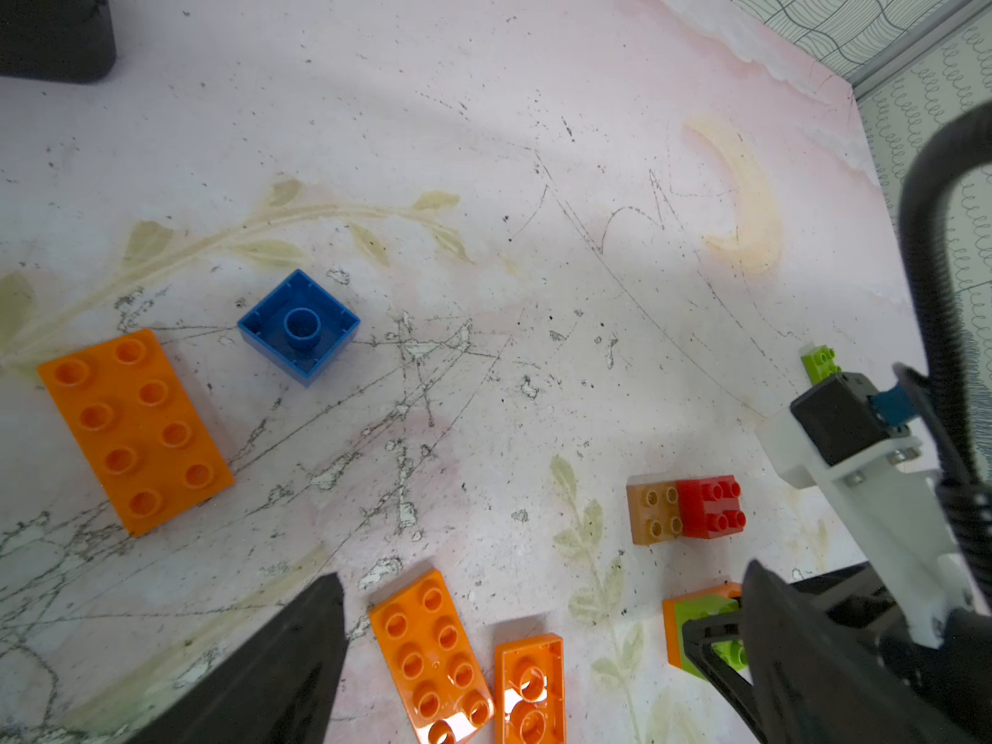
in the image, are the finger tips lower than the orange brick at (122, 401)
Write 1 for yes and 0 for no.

1.

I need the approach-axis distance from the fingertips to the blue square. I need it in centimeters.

10.0 centimeters.

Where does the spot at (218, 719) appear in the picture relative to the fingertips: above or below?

Below.

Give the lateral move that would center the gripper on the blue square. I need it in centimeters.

10.3 centimeters left.

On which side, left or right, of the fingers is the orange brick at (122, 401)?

Left.

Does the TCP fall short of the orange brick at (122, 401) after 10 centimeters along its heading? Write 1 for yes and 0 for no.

0

